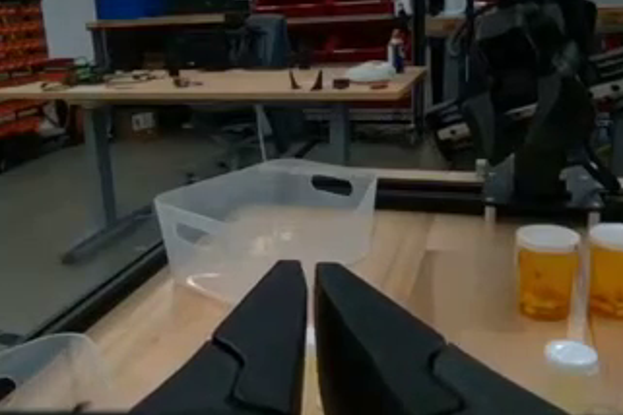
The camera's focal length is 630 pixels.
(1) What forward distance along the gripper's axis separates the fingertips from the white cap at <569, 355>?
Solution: 287 millimetres
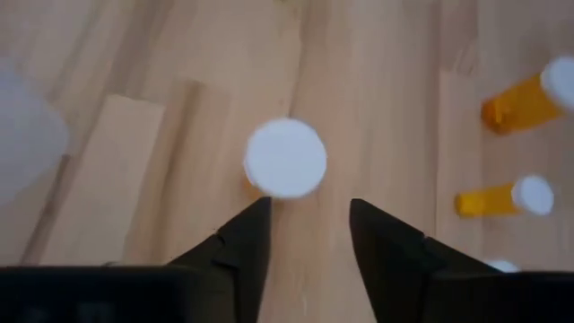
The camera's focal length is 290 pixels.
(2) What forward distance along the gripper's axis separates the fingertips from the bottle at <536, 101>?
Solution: 147 millimetres
